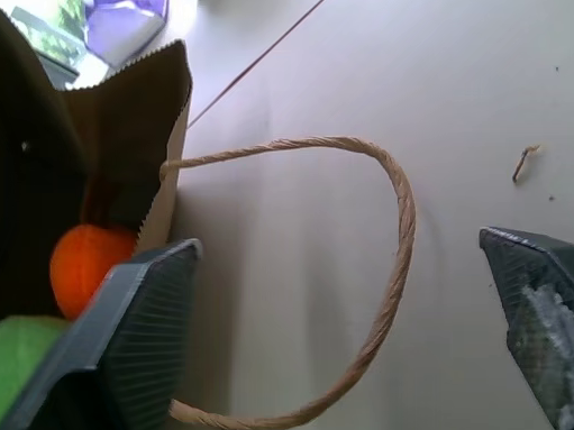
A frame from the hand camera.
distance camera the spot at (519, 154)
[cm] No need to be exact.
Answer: Looks like 14cm.
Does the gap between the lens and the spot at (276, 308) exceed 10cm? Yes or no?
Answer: yes
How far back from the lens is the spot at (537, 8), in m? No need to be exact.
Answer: About 0.16m from the camera.
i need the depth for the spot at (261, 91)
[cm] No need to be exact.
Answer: 28cm.
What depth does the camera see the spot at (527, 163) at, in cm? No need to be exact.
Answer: 14cm, roughly.
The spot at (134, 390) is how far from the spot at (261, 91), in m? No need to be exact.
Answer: Approximately 0.23m.
